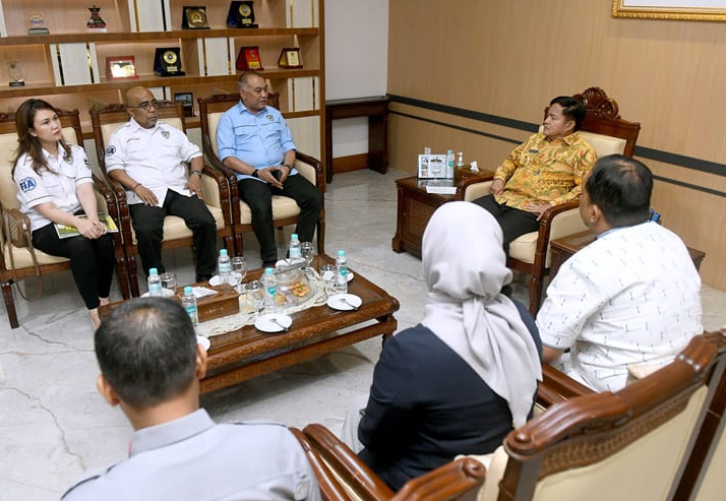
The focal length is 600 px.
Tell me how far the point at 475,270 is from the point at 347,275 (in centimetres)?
152

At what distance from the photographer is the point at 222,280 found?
2.79 metres

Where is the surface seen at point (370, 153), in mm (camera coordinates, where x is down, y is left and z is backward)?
(-985, -77, -6151)

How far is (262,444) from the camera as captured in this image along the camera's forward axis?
3.30 feet

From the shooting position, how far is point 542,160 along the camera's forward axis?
3.55 meters

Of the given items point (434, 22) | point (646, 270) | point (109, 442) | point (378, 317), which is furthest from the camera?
point (434, 22)

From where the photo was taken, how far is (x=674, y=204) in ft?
12.5

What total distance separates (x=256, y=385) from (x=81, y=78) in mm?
2630

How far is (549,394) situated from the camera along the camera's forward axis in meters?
1.75

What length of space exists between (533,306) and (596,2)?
2.15m

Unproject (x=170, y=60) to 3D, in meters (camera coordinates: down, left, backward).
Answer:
(-1.40, 1.42, -4.40)

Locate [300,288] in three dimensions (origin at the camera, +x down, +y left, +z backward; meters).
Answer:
(0.17, 0.28, -2.74)

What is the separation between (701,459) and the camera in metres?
1.46

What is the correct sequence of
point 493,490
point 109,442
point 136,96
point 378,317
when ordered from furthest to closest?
point 136,96 > point 378,317 > point 109,442 > point 493,490

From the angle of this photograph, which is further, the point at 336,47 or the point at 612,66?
the point at 336,47

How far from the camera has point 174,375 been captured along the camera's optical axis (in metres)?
1.02

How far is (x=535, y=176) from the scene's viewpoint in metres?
3.56

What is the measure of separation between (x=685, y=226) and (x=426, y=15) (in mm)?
2890

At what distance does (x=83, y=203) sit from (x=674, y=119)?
3484 millimetres

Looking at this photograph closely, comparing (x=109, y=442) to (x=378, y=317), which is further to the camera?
(x=378, y=317)

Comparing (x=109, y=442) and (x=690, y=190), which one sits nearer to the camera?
(x=109, y=442)

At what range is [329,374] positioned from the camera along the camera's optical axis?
280 cm

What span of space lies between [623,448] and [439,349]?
0.40 metres
